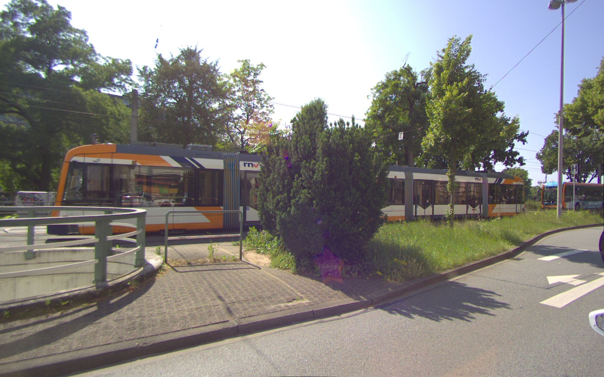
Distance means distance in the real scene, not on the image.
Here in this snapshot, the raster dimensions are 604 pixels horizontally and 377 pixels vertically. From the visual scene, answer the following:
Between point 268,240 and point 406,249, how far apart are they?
3738 mm

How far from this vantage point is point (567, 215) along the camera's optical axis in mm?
17667

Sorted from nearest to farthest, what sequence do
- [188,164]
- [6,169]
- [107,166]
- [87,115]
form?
[107,166]
[188,164]
[87,115]
[6,169]

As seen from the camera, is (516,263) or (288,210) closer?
(288,210)

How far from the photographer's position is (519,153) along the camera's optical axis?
2200 inches

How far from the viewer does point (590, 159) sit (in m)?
55.3

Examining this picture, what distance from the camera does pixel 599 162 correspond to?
54.0 metres

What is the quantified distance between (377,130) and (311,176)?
27.7 m

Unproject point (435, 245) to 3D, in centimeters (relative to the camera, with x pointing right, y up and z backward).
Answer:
(311, -125, -732)

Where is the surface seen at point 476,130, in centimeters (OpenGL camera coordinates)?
(580, 197, -1046)

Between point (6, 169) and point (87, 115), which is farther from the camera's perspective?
point (6, 169)

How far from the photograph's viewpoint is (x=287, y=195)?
6380mm

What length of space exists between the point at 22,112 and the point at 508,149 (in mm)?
69108

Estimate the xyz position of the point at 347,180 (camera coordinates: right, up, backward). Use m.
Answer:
(0.82, 0.20, -5.85)

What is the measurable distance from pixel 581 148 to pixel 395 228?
213 ft

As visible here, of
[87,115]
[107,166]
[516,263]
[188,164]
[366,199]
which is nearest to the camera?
[366,199]

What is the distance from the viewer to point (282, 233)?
6136 mm

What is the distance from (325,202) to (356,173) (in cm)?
96

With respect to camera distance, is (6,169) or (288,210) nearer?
(288,210)

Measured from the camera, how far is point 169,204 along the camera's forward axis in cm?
1162

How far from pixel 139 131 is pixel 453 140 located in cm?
1965

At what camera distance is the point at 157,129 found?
2115cm

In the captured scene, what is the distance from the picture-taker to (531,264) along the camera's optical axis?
22.6 ft
